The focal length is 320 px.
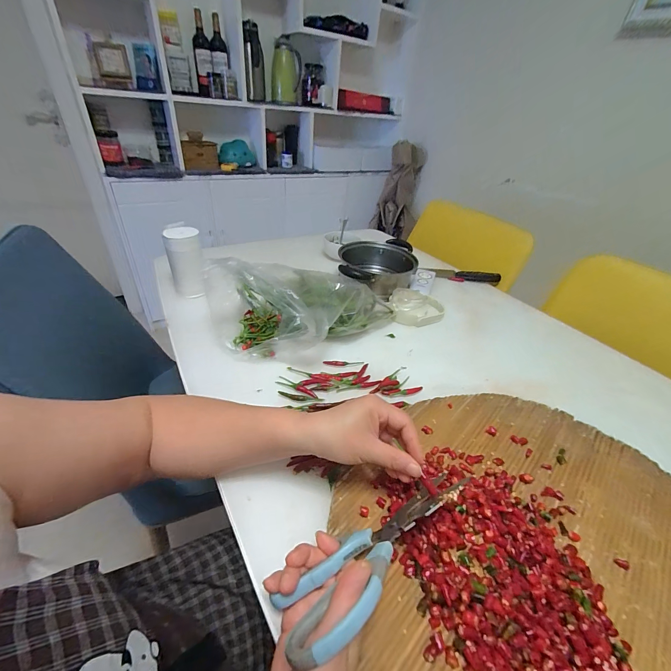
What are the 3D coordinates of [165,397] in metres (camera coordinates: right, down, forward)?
(-0.209, 0.077, 0.390)

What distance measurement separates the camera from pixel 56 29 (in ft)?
3.570

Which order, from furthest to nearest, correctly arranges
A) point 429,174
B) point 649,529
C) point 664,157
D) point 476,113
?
point 429,174, point 476,113, point 664,157, point 649,529

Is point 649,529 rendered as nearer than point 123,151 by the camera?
Yes

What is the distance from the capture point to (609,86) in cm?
124.7

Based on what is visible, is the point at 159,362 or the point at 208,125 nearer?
the point at 159,362

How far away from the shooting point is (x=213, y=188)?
1.546 m

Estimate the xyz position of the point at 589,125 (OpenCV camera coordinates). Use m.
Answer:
(1.099, -0.909, 1.372)

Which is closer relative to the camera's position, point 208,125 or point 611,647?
point 611,647

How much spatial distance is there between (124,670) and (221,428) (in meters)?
0.188

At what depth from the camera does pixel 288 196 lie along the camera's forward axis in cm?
171.5

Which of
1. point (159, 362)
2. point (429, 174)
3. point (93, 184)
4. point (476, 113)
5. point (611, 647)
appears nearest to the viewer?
point (611, 647)

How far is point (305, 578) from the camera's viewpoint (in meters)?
0.275

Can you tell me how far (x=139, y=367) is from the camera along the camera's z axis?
822mm

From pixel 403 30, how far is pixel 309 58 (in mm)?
492

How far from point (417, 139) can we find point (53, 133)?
5.886ft

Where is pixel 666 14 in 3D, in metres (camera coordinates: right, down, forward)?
(0.971, -0.942, 0.931)

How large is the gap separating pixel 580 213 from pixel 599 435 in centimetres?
147.3

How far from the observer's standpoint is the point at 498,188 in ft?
5.245

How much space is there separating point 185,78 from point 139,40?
17.6 cm

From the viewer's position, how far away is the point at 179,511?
662 millimetres

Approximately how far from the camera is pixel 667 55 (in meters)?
1.070

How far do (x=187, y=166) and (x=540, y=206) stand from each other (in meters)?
1.739
